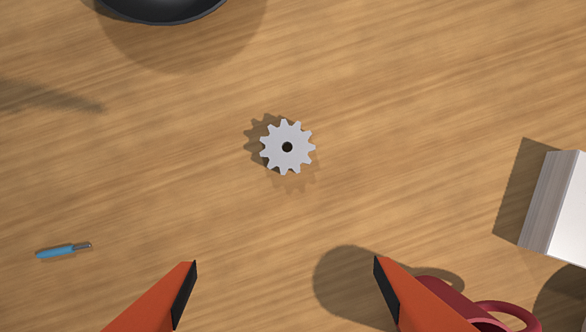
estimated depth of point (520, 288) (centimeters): 34.8
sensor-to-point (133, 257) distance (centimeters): 34.4
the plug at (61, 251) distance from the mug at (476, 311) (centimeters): 37.8
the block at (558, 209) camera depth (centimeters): 31.1
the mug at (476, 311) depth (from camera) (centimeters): 25.8
